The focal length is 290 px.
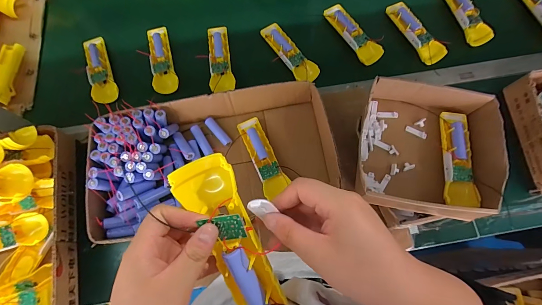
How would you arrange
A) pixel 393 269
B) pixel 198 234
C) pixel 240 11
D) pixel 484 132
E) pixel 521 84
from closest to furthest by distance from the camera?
pixel 393 269
pixel 198 234
pixel 484 132
pixel 521 84
pixel 240 11

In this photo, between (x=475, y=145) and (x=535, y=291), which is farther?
(x=535, y=291)

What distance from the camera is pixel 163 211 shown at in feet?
0.725

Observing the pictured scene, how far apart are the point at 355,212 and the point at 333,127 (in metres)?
0.412

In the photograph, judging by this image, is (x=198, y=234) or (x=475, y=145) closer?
(x=198, y=234)

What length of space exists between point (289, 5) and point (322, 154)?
63.7 centimetres

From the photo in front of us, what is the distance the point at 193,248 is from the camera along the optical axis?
21.3cm

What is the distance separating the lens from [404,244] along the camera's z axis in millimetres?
515

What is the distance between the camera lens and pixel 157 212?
0.220 m

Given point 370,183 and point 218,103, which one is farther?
point 218,103

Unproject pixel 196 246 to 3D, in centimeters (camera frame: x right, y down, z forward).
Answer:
(-5.6, 7.0, 21.5)

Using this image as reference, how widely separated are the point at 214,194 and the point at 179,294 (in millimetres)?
82

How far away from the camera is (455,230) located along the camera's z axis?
52.1 centimetres

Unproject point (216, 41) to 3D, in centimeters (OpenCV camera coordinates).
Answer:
(-11.8, -23.9, 62.2)

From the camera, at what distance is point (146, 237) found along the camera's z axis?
209 mm

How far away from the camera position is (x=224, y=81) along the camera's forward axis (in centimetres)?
58.9

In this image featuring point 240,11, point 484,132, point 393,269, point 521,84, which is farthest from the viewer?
point 240,11

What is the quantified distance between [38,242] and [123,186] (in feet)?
0.506

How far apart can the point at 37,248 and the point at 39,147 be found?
16.8 cm

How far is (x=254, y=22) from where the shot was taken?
3.204 feet

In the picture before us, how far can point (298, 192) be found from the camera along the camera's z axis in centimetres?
21.6

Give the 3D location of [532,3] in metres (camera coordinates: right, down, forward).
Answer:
(0.579, -0.329, 0.638)

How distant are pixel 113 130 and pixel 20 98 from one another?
0.281m
